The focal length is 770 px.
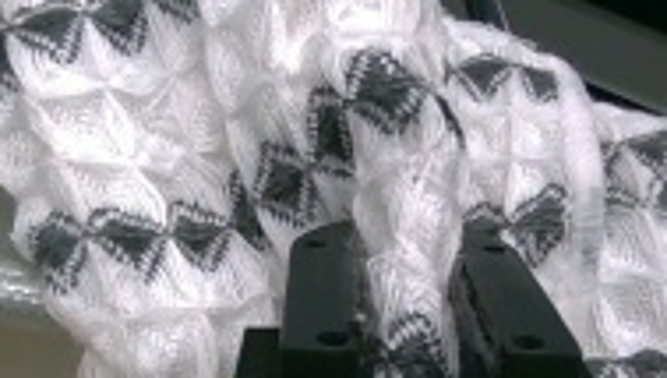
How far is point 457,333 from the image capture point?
0.092 meters

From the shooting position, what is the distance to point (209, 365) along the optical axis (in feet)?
0.379

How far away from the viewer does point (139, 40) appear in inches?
5.85

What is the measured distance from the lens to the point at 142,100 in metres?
0.144

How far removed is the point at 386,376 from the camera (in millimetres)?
88

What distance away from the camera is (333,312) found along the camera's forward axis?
0.085 metres

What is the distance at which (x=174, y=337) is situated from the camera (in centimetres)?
11.6

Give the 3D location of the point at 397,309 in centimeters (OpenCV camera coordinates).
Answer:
(0.8, 1.5, 9.2)

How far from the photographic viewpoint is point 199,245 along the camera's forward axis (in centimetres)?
12.9

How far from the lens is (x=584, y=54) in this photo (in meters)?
1.547
